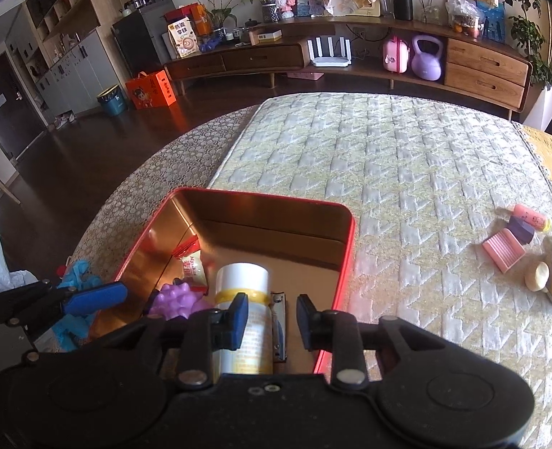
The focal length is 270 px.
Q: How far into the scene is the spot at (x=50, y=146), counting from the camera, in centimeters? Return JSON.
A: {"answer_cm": 249.7}
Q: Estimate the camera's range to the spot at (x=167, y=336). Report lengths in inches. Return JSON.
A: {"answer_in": 3.1}
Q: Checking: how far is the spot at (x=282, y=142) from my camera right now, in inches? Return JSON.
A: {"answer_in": 15.1}
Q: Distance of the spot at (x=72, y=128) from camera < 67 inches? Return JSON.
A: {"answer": false}
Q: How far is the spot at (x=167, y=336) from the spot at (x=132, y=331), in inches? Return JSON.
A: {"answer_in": 0.5}
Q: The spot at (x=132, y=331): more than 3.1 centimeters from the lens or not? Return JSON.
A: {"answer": true}
